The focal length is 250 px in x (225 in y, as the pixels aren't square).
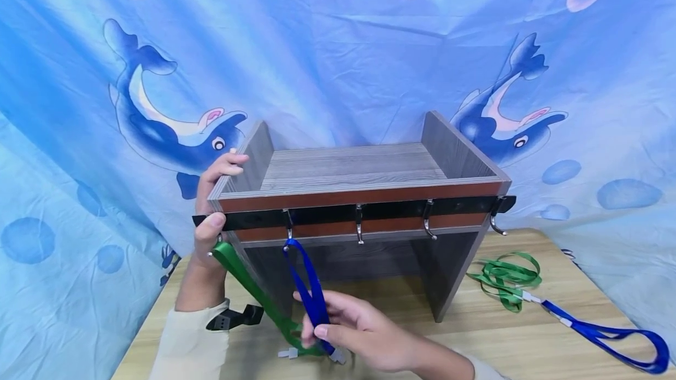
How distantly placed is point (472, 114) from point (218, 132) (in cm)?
48.3

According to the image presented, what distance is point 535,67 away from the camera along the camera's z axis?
414 mm

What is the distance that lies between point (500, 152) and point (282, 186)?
0.46m

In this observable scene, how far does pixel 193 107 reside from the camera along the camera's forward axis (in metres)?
0.45

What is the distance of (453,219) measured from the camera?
0.44 m

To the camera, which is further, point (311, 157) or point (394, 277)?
point (394, 277)

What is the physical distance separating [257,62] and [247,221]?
29.6 cm

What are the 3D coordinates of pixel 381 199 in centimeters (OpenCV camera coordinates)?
(4.7, 1.2, 27.4)

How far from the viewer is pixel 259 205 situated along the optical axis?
271 millimetres

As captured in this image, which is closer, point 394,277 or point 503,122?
point 503,122

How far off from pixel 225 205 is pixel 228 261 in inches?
2.82

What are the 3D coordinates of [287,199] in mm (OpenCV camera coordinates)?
(-53, 12, 268)

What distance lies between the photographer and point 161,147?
48.4 centimetres

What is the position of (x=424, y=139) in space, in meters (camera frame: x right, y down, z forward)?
(0.172, -0.111, 0.497)

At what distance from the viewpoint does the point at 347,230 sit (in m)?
0.32

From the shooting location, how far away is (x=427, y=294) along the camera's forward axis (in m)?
0.55

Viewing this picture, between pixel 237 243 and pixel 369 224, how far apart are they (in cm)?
16.9

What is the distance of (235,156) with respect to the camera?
31.7 centimetres

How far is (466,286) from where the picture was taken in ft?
1.87

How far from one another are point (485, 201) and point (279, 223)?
0.834 ft
